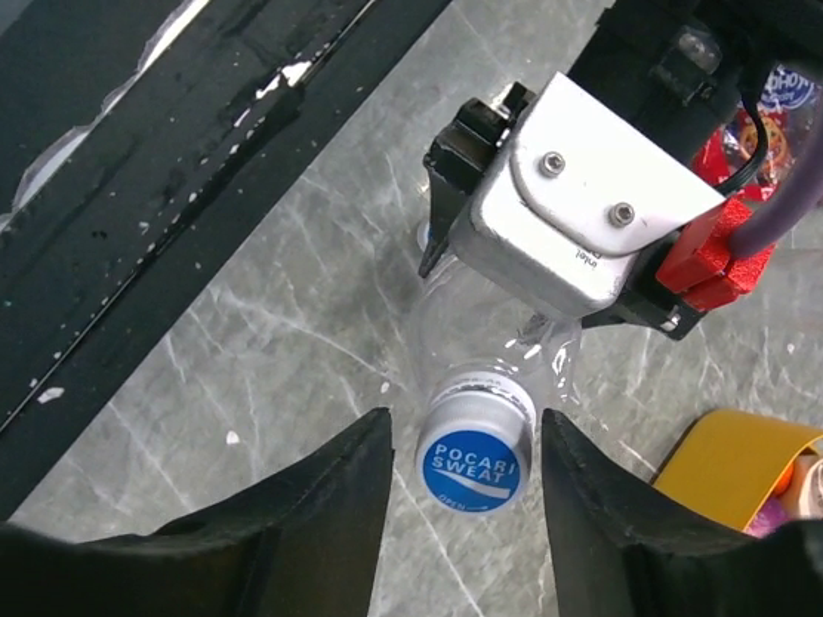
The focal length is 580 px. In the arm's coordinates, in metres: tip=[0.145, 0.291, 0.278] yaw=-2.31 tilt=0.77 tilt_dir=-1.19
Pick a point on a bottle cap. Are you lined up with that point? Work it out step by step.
Bottle cap: at (475, 440)
Where the gripper would land, going straight down: (463, 423)
Error right in the picture ~ 0.000 m
Error up in the picture ~ -0.003 m
Picture right, in the arm's axes = (cos(yaw), sin(yaw)) = (cos(-2.31), sin(-2.31)) = (-0.674, -0.739)
Picture up, in the arm's axes = (-sin(yaw), cos(yaw)) = (0.739, -0.674)
Move = error right * picture right + error up * picture up = 0.000 * (-0.674, -0.739) + (-0.003) * (0.739, -0.674) = (-0.002, 0.002) m
New position = tip + move = (0.145, 0.291) + (-0.002, 0.002) = (0.143, 0.293) m
Distance to move = sqrt((-0.002)**2 + 0.002**2) = 0.003 m
Lined up (within 0.02 m)? 0.003 < 0.02, so yes
